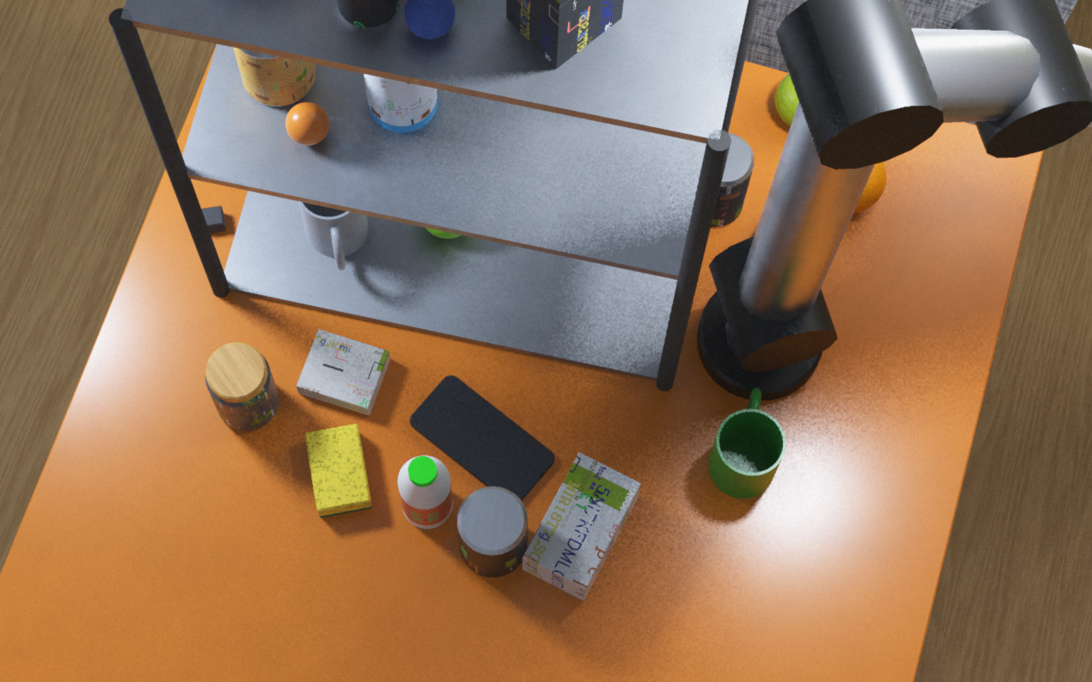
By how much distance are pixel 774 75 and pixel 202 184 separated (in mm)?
688

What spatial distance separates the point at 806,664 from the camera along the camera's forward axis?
215.8cm

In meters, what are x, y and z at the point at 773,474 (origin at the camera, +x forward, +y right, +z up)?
(2.171, 0.245, -0.144)

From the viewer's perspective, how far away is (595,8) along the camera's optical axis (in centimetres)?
164.9

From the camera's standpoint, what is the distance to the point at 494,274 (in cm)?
229.3

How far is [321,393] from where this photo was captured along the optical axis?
2226mm

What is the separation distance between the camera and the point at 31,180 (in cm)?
334.0

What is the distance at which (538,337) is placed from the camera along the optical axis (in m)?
2.268

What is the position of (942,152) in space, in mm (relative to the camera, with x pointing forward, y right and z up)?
(2367, 467, 223)

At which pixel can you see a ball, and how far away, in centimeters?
[307, 124], 196.7 centimeters

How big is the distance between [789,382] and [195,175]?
27.33 inches

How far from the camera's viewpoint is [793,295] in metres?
2.029

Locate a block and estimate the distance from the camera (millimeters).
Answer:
(214, 219), 2298 millimeters

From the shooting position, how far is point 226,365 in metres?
2.145

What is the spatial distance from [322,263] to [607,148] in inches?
17.31

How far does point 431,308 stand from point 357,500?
24.4 centimetres

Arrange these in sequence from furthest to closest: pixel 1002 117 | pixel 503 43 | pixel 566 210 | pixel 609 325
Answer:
pixel 609 325 > pixel 566 210 > pixel 1002 117 > pixel 503 43

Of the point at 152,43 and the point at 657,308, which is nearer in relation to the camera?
the point at 657,308

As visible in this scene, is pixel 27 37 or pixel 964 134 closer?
pixel 964 134
